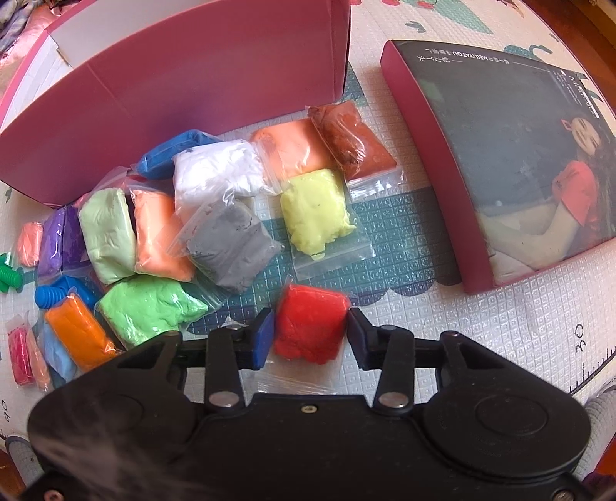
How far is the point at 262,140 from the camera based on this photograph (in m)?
0.171

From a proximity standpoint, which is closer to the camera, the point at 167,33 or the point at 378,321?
the point at 167,33

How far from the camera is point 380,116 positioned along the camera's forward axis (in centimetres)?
20.2

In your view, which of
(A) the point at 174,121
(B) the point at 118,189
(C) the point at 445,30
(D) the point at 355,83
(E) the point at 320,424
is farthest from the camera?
(C) the point at 445,30

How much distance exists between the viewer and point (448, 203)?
0.170m

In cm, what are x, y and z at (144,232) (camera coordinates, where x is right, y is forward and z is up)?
(-8.9, 13.8, 0.8)

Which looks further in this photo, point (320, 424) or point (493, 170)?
point (493, 170)

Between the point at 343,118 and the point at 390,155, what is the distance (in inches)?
1.61

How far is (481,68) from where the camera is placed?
177mm

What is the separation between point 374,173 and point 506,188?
89 millimetres

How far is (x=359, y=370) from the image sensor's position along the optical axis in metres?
0.159

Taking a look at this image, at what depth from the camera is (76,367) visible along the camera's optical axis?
154 millimetres

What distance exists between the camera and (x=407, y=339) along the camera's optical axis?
8.5 centimetres

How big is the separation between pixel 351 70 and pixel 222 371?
0.247 metres

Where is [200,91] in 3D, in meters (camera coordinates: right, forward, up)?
(-0.069, 0.152, 0.099)

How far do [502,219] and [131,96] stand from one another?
236 millimetres

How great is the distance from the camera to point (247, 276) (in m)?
0.163

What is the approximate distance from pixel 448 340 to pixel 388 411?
41 millimetres

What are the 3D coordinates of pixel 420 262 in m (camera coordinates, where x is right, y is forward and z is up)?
(0.071, 0.174, -0.009)

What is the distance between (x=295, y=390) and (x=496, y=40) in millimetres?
447

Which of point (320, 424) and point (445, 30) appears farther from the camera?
point (445, 30)

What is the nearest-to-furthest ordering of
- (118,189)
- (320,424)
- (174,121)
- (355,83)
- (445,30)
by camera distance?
(320,424) → (118,189) → (174,121) → (355,83) → (445,30)

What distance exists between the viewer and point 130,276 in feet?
0.507
